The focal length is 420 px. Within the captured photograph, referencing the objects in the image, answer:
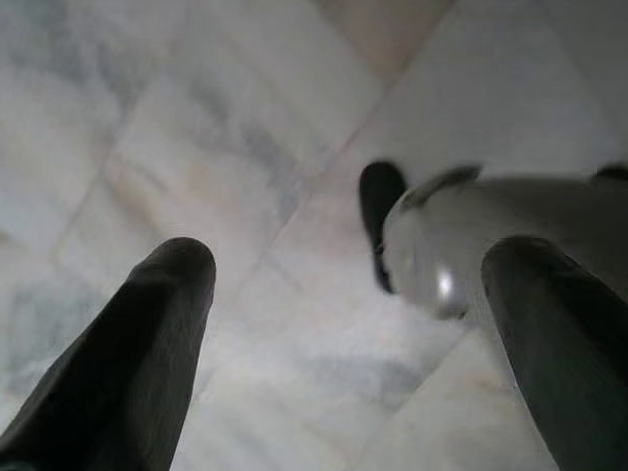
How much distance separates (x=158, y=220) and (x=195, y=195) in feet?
0.23

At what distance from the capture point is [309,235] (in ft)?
2.00

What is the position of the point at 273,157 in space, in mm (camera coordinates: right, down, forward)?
(-57, -110, 590)

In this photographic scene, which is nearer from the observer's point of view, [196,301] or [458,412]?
[196,301]

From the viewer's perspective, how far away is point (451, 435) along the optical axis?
651mm

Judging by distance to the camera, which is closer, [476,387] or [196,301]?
[196,301]

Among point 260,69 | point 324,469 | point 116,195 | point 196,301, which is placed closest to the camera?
point 196,301

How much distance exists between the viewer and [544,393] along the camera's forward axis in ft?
0.26

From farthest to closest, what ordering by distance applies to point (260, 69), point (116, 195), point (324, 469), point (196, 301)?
point (324, 469) → point (116, 195) → point (260, 69) → point (196, 301)

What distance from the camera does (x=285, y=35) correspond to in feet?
1.83

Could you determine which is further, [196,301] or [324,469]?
[324,469]

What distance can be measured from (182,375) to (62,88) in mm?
660

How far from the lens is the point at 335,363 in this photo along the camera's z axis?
0.64m

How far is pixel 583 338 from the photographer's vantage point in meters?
0.07

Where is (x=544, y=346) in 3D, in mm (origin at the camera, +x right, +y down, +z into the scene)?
(43, 21, 77)

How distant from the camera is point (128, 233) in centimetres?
63.0

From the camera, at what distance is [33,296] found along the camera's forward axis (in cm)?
66.3

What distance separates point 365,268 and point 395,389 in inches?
7.81

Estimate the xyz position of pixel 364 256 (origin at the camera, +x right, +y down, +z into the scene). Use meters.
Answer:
(0.074, 0.030, 0.609)

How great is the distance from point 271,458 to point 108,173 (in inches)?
20.20

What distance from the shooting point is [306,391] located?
2.150ft

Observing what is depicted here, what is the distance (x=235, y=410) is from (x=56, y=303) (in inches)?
12.98

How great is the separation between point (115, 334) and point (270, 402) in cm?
64.9
